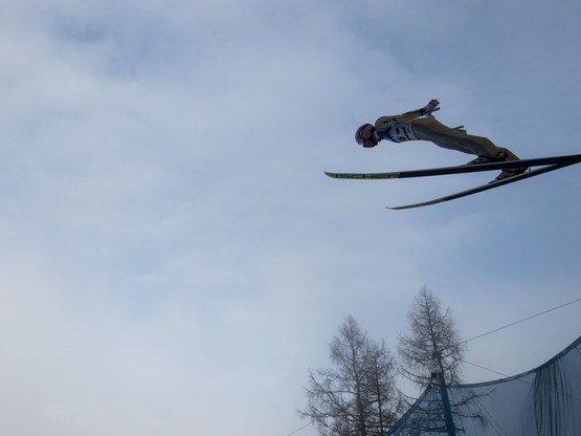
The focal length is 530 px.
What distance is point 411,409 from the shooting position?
10.1 metres

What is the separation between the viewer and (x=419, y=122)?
6292 millimetres

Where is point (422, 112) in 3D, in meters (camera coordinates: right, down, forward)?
(1.54, -1.23, 6.20)

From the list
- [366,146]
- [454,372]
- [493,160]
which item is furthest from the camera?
[454,372]

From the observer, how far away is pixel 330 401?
1753 cm

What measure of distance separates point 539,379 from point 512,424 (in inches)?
36.9

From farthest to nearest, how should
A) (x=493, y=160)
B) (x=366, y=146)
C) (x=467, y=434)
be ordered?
(x=467, y=434) > (x=366, y=146) > (x=493, y=160)

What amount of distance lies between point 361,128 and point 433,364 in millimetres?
5898

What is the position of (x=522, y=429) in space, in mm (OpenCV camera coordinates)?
(3985, 3611, 9108)

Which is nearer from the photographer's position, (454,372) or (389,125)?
(389,125)

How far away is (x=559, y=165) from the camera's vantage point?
5549mm

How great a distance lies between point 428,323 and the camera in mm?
16842

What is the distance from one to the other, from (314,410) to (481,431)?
8.65m

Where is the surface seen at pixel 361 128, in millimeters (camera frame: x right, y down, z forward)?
(952, -1194, 7089)

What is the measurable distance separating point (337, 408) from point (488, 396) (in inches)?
320

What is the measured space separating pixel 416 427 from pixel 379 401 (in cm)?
749

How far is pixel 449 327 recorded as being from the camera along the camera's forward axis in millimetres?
16654

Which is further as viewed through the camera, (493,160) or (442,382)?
(442,382)

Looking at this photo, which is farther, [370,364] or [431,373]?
[370,364]

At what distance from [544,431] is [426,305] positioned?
874 centimetres

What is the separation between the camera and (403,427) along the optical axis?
10.1 meters

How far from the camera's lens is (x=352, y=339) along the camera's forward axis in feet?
63.1

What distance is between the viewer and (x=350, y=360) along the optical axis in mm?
18468
